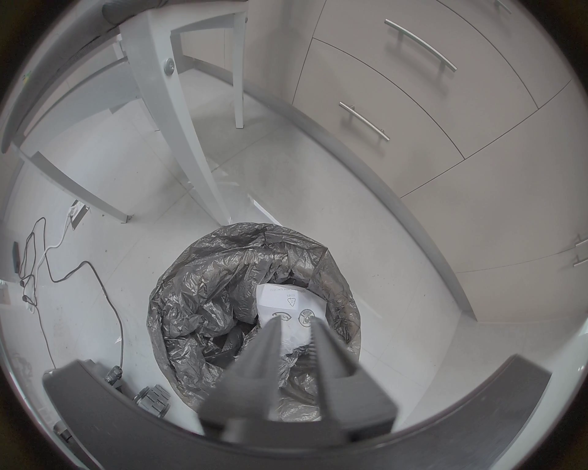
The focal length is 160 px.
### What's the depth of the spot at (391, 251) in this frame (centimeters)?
Approx. 50.9 cm

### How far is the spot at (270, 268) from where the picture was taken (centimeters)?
Approx. 15.6 cm

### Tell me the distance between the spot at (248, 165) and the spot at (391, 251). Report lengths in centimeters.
Approx. 56.5 cm

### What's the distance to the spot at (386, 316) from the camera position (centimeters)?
Approx. 44.6 cm

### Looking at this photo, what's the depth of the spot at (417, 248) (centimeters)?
Approx. 54.9 cm

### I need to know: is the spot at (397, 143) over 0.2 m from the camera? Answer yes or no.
Yes

